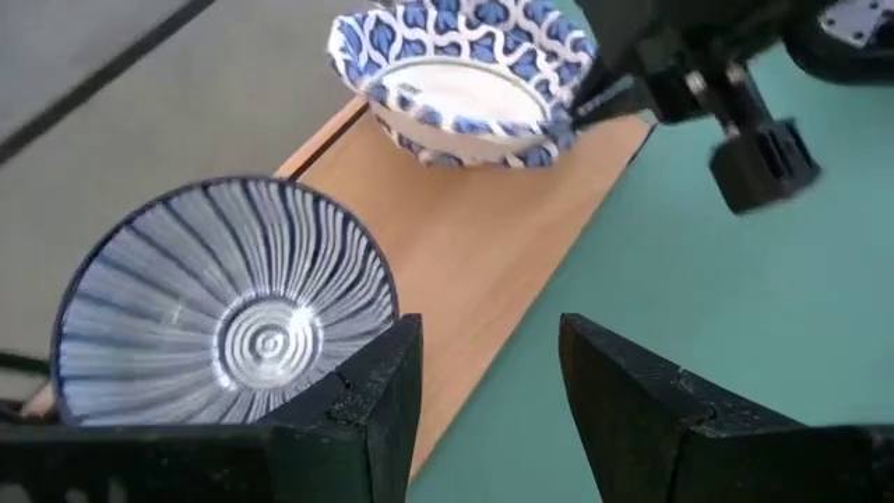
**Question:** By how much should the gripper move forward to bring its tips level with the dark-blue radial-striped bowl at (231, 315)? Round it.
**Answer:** The forward distance from the fingertips along the approach axis to the dark-blue radial-striped bowl at (231, 315) is 4 in.

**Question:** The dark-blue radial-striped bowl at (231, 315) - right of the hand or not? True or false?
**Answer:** False

